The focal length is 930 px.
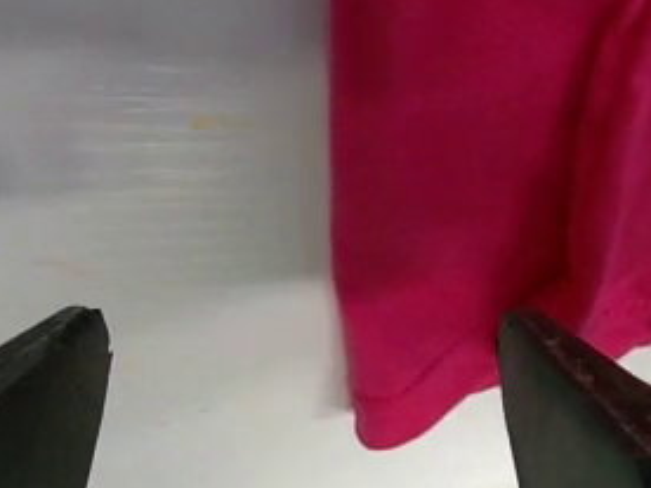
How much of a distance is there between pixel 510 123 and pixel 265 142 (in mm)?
54

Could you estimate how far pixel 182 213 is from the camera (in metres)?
0.182

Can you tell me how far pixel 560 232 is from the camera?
22.3 centimetres

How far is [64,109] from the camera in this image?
0.511ft

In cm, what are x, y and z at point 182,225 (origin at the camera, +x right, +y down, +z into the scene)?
(-2.8, -0.4, 18.4)

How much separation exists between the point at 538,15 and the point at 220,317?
93 millimetres

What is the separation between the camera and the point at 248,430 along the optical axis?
23.9 centimetres

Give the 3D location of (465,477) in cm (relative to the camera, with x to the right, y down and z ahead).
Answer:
(4.7, 7.8, 30.8)

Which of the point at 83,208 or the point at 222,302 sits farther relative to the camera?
the point at 222,302

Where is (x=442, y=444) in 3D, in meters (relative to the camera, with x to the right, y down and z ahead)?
(0.036, 0.062, 0.287)

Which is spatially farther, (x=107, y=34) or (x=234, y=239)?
(x=234, y=239)

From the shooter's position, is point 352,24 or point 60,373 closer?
point 60,373

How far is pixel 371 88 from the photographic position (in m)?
0.173

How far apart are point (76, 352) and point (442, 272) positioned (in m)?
0.107

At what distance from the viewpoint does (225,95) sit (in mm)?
167

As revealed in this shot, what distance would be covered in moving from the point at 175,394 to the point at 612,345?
0.408 ft

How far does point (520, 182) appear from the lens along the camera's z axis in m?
0.208

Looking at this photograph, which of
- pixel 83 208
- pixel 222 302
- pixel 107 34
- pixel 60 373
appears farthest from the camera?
pixel 222 302

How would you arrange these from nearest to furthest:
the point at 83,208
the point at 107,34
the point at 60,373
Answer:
the point at 60,373 → the point at 107,34 → the point at 83,208

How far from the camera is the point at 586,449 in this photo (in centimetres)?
9.9

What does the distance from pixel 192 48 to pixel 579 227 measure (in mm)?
105

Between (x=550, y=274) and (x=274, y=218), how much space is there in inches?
3.11

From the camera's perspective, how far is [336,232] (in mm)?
197
